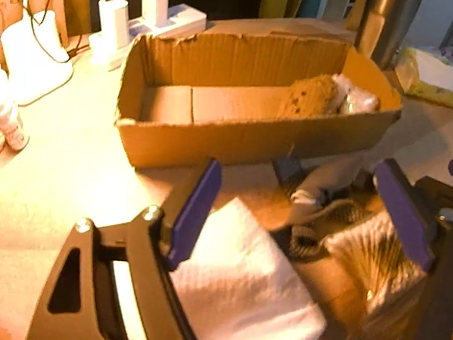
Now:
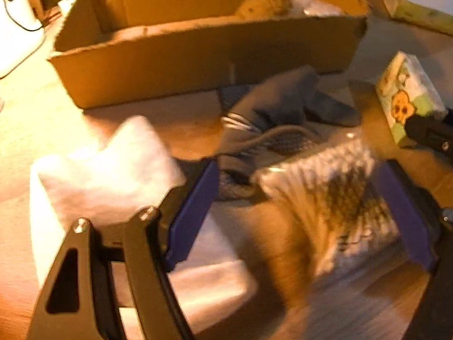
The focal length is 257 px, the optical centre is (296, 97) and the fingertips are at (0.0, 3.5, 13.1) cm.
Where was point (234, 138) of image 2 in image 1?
[306, 212]
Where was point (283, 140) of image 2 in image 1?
[339, 211]
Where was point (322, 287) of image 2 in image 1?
[372, 317]
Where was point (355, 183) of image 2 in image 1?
[395, 242]
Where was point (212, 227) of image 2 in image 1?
[300, 281]
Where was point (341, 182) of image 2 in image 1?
[387, 242]
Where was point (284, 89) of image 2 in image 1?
[340, 172]
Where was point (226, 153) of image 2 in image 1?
[299, 224]
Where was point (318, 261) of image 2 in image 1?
[373, 298]
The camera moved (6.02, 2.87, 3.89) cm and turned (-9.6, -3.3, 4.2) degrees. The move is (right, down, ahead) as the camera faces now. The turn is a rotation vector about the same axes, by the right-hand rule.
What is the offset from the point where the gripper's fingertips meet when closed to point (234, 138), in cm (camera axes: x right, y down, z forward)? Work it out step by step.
In image 1: (306, 212)
Lens distortion: small
With the camera's turn undone = (306, 212) rotated by (9.6, 3.3, -4.2) degrees = (326, 162)
Disparity in x = 326 − 234 = 92 px
Pixels from centre = 326 − 296 = 30 px
Depth = (focal length × move right − pixels from centre × move ahead) / disparity = (257 × 6.02 − 30 × 3.89) / 92 = (1547.14 − 116.7) / 92 = 1430.44 / 92 = 15.5 cm
Right of the camera = (x − centre x) × depth / focal length = (234 − 296) × 15.5 / 257 = -3.7 cm
Down from the camera = (y − centre y) × depth / focal length = (138 − 97) × 15.5 / 257 = 2.5 cm
Offset = (right, down, depth) − fingertips = (-3.7, 2.5, 15.5) − (0.0, 3.5, 13.1) = (-3.7, -1.0, 2.4) cm
Between the fingers? no
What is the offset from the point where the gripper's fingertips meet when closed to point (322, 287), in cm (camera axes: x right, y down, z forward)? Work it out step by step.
In image 1: (372, 317)
Lens distortion: too large to triangulate
Depth by eye ≈ 11.2 cm
Right of the camera ≈ 1.4 cm
Down from the camera ≈ 10.5 cm
Offset = (right, down, depth) − fingertips = (1.4, 10.5, 11.2) − (0.0, 3.5, 13.1) = (1.4, 7.0, -1.9) cm
Between the fingers? no
